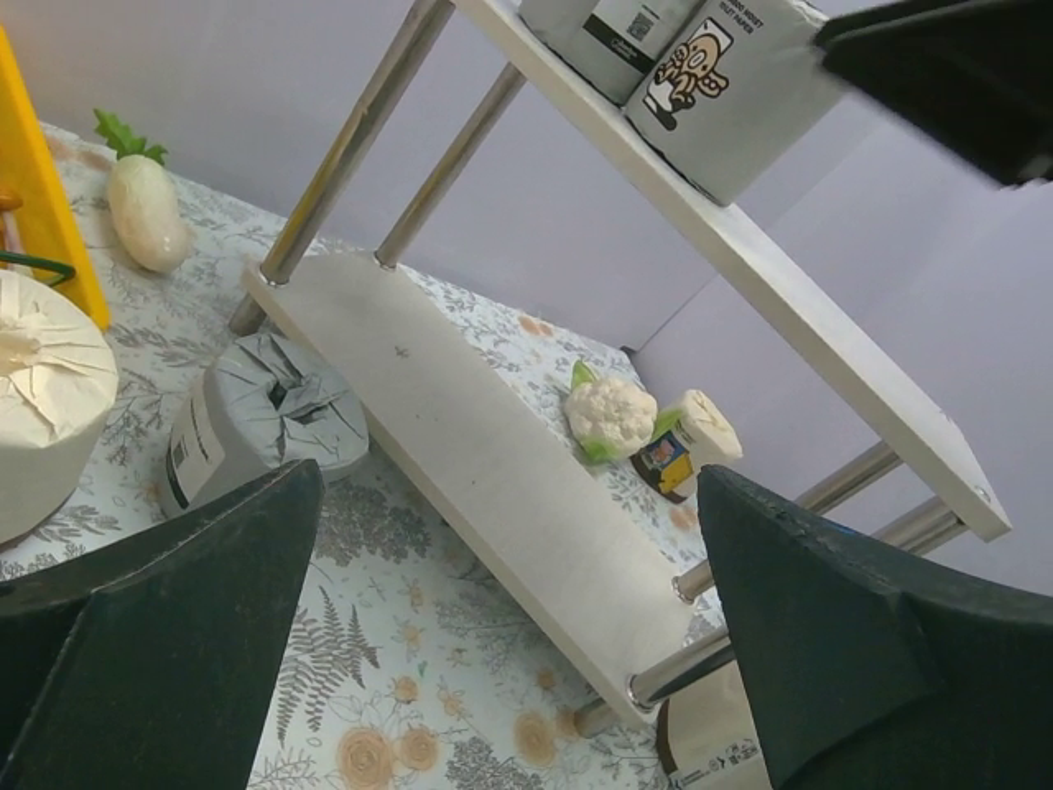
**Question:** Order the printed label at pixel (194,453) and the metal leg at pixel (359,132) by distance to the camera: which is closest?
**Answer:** the printed label

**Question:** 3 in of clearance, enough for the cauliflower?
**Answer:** no

